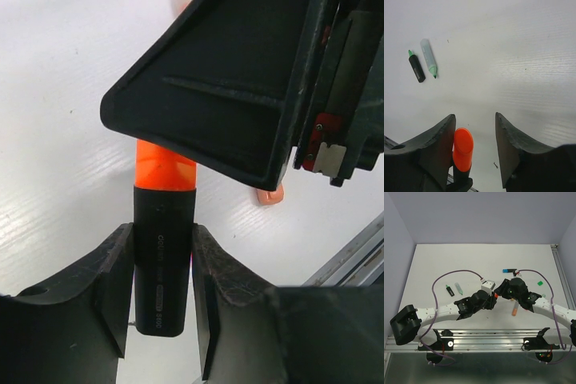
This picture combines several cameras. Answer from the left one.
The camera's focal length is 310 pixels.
Say the depth of the highlighter at [162, 264]. Answer in mm. -> 134 millimetres.
Report the depth value at the spot at pixel [53, 364]. Answer in mm. -> 52 millimetres.
For the log: distance between the highlighter at [162, 264] and the spot at pixel [374, 225] (mm)? -> 306 millimetres.
